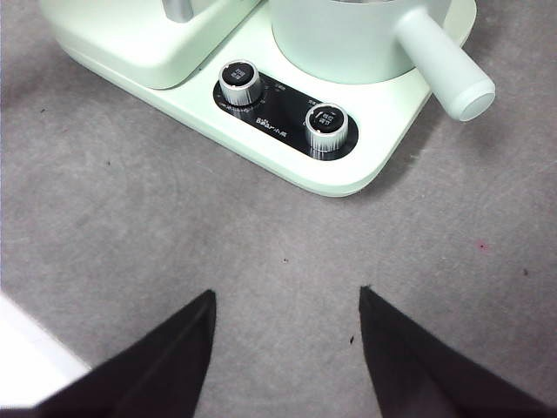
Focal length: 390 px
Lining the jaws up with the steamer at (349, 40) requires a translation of 4.7 centimeters to the right and 8.2 centimeters up.
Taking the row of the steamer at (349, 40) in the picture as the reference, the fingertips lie below it.
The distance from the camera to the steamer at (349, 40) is 29.5 centimeters.
